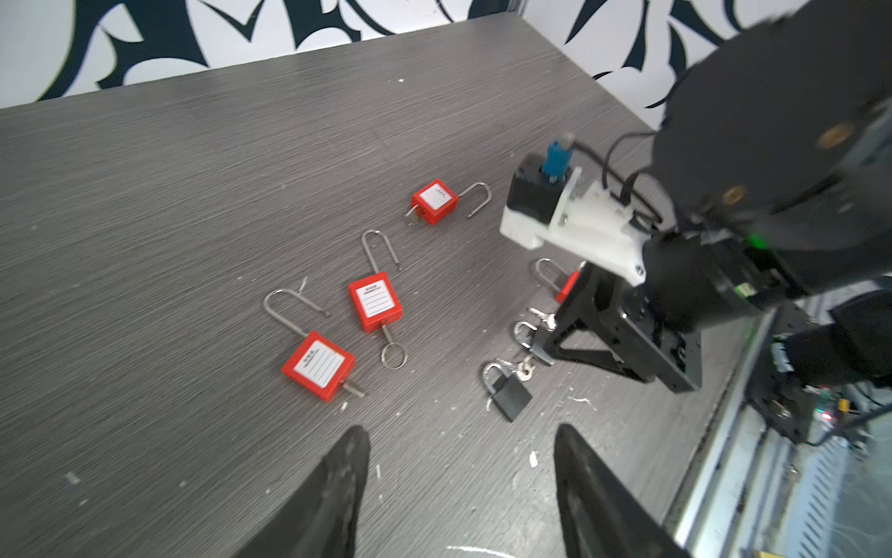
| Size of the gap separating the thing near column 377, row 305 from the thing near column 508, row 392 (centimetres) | 8 |
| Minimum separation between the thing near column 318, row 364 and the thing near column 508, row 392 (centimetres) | 11 |
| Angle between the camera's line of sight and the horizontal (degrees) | 60 |
